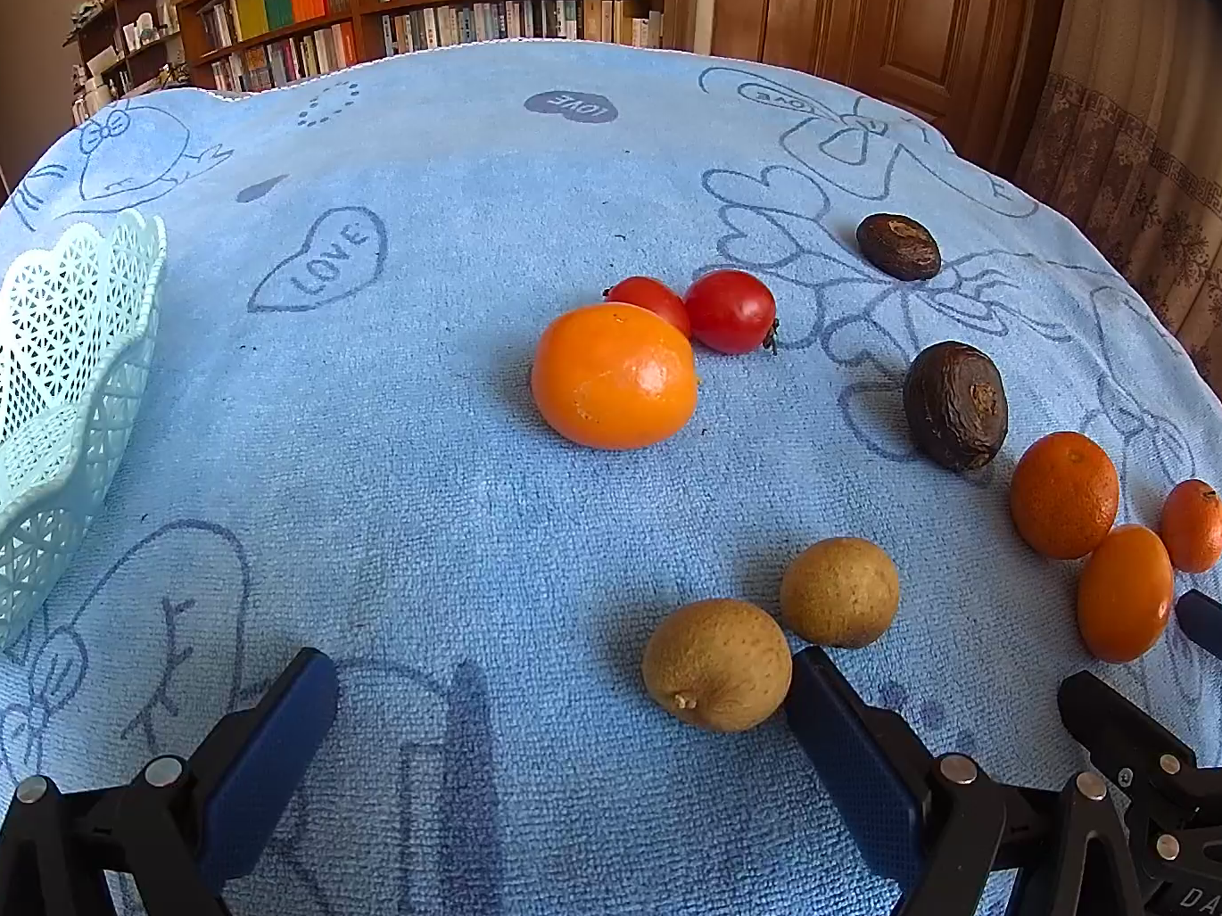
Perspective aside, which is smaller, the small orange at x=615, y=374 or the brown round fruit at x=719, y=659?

brown round fruit

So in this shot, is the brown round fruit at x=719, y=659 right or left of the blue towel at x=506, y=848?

right

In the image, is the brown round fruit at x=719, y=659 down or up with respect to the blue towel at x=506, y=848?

up

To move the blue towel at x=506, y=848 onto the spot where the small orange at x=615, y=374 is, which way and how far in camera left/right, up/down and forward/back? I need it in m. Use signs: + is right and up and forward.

[0.022, 0.092, 0.035]

